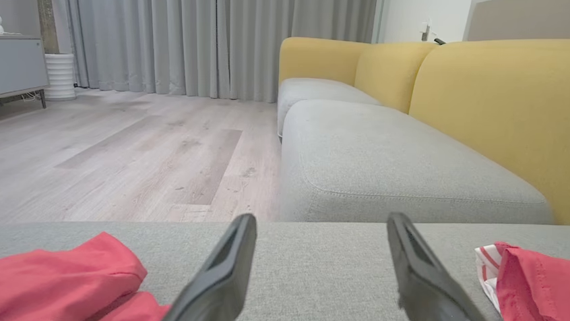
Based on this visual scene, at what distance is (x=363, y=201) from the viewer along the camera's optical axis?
60.0cm

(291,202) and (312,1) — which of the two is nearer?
(291,202)

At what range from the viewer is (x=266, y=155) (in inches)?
73.57

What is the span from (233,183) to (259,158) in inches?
15.01

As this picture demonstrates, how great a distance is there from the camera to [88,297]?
0.18 metres

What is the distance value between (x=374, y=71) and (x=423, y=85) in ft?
2.47

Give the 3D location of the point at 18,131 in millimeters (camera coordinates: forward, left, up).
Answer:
(1986, 1492, 156)

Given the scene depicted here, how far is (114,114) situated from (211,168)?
4.314ft

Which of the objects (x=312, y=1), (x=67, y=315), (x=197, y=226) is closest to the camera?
(x=67, y=315)

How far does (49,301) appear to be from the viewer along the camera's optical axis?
176 mm

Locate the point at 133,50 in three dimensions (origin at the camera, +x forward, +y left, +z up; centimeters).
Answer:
(346.8, 145.6, 105.4)

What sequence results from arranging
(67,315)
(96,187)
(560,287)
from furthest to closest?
(96,187) → (560,287) → (67,315)

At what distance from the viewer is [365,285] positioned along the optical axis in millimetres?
275

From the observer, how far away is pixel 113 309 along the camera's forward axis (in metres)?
0.20

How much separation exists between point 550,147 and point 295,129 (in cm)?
69.7

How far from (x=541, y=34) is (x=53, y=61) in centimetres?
315.7

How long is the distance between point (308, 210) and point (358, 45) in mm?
2399

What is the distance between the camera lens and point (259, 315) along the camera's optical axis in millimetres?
240

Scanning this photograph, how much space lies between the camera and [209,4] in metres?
3.37

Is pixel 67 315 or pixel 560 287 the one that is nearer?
pixel 67 315

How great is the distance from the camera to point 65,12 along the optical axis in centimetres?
333.6

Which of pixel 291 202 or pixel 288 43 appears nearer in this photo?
pixel 291 202

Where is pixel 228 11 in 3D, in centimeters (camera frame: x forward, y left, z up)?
(339.0, 52.6, 142.5)
